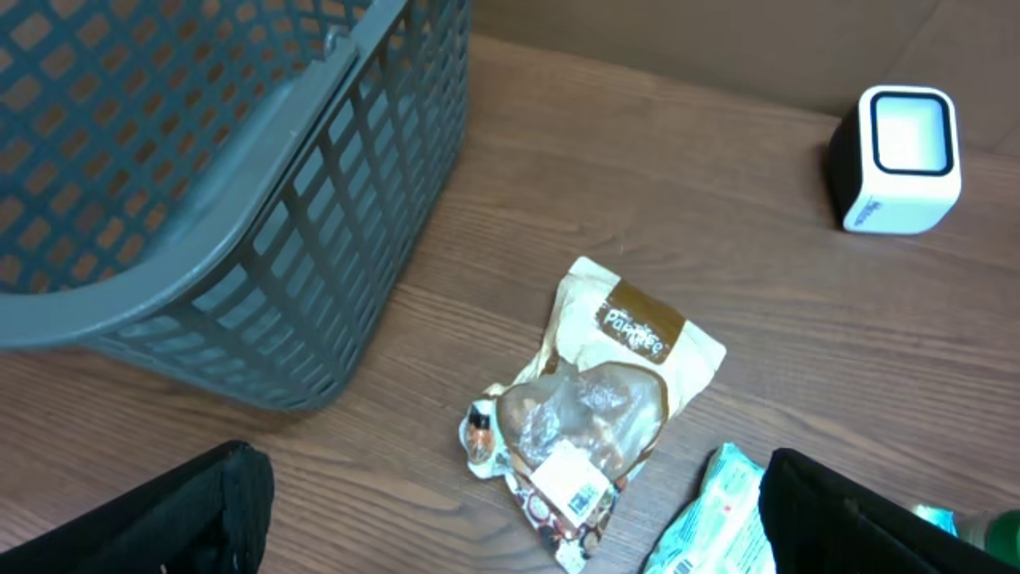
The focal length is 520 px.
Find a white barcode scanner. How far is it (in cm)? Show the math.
Pixel: (894, 150)
Edges: (894, 86), (894, 233)
Size in the image = 233 - 86 = 147 px
Real size ≈ 14.0 cm
Distance = focal length * real size / size in the image = 520 * 14.0 / 147 = 49.5 cm
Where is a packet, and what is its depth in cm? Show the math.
Pixel: (561, 431)
Edges: (521, 373), (645, 457)
Size in the image = sqrt((645 - 521)^2 + (457 - 373)^2) = 150 px
Real size ≈ 12.0 cm
Distance = focal length * real size / size in the image = 520 * 12.0 / 150 = 41.6 cm
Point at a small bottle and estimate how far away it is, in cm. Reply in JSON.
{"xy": [990, 528], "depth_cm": 32.4}
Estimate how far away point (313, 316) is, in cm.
31.6
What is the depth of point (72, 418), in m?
0.434
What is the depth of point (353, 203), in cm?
31.4
